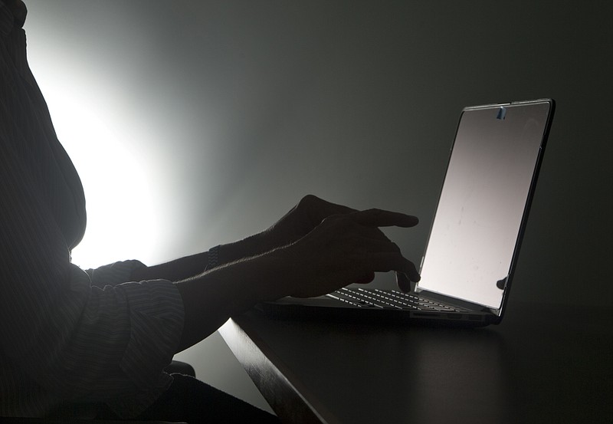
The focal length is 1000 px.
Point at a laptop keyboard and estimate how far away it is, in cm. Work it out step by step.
Location: (388, 300)
Endpoints: (329, 294), (462, 309)
Size in pixels = sqrt((462 - 329)^2 + (309 - 294)^2) = 134 px
Actual size: about 14.3 cm
Depth = focal length * actual size / size in pixels = 1000 * 14.3 / 134 = 106.7 cm
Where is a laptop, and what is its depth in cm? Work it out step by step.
Location: (460, 228)
Endpoints: (385, 320), (552, 101)
Size in pixels = sqrt((552 - 385)^2 + (320 - 101)^2) = 275 px
Actual size: about 29.4 cm
Depth = focal length * actual size / size in pixels = 1000 * 29.4 / 275 = 106.9 cm
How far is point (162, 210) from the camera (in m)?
1.485
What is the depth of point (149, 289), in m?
0.851
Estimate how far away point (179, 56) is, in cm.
146.6
